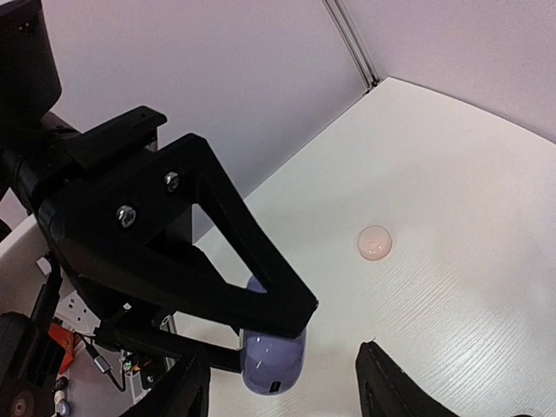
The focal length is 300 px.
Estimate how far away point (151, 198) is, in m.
0.092
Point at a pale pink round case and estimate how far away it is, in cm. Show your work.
Pixel: (375, 241)
Opposite edges: (374, 225), (374, 261)
Size in the image = 261 - 225 = 36 px
Real size ≈ 5.1 cm
Distance = focal length * real size / size in the image = 300 * 5.1 / 36 = 42.5 cm
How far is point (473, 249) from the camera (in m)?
0.319
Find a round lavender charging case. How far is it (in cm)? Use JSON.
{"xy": [274, 355], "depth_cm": 8.6}
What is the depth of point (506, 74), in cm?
32.1
